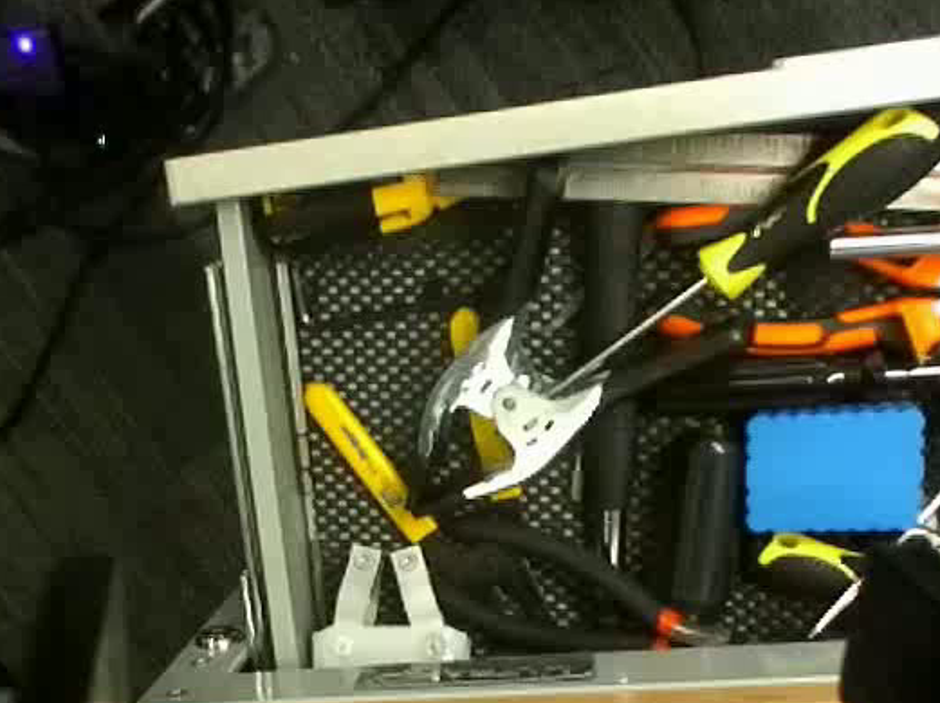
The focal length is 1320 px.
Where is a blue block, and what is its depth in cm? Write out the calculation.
Location: (836, 469)
Endpoints: (832, 407), (836, 532)
Size in the image = sqrt((836 - 832)^2 + (532 - 407)^2) = 125 px
True size ≈ 4.8 cm
Depth = focal length * true size / size in the image = 1320 * 4.8 / 125 = 50.7 cm
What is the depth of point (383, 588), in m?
0.56
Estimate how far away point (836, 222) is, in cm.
46.9
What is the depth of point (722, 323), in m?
0.47
